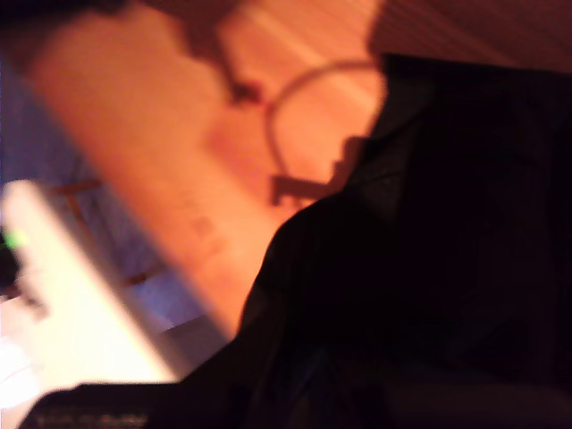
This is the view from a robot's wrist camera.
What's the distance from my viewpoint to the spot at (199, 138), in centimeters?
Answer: around 27.4 cm
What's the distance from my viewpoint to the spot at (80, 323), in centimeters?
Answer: around 37.1 cm
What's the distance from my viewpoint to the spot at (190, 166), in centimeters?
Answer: around 28.3 cm
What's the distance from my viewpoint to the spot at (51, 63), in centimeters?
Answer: around 35.8 cm
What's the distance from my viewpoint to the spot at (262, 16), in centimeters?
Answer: around 23.4 cm
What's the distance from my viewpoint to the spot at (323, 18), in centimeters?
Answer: around 21.3 cm
